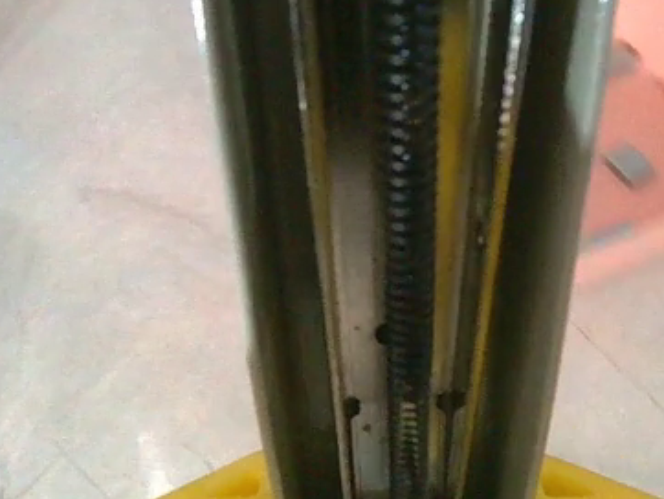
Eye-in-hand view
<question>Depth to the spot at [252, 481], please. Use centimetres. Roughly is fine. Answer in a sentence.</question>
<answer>Seen from the camera, the spot at [252, 481] lies at a depth of 8 centimetres.</answer>
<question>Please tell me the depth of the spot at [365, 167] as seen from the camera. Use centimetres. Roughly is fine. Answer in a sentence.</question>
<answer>The range from the camera to the spot at [365, 167] is 6 centimetres.</answer>
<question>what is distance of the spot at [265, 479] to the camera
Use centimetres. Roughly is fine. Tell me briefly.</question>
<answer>The spot at [265, 479] sits 8 centimetres from the camera.</answer>
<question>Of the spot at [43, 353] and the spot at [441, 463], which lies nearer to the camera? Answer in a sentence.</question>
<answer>Of the spot at [43, 353] and the spot at [441, 463], the camera is closer to the spot at [441, 463].</answer>
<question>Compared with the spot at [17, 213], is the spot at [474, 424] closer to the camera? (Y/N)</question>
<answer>Y</answer>
